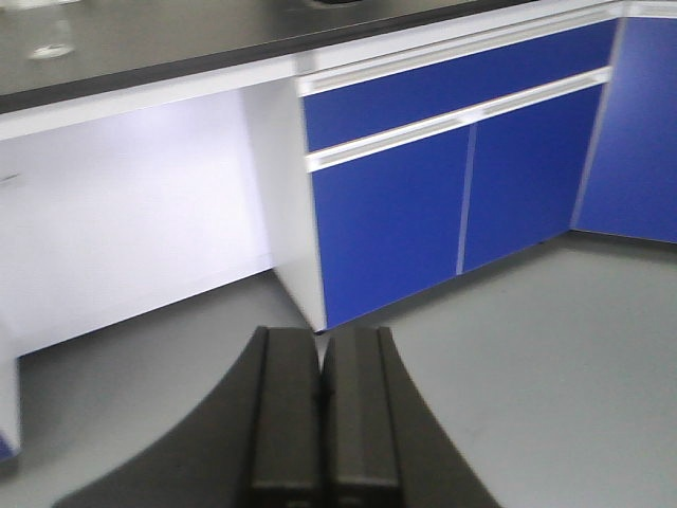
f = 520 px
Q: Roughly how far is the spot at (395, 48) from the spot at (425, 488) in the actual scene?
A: 36.6 in
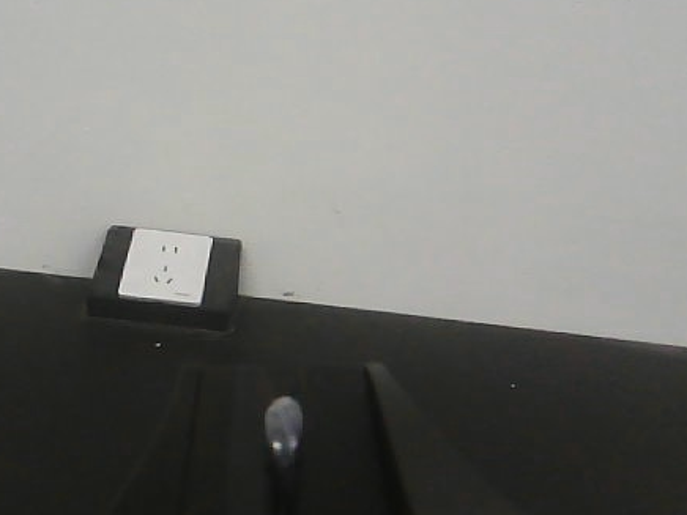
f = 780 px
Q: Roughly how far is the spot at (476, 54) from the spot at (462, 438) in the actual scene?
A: 14.7 in
